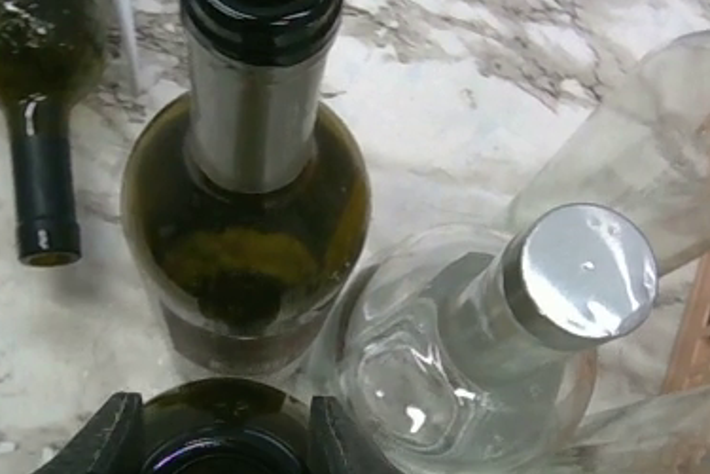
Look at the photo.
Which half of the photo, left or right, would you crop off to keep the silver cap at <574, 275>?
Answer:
left
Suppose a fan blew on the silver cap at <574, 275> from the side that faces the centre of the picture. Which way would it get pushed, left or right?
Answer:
right
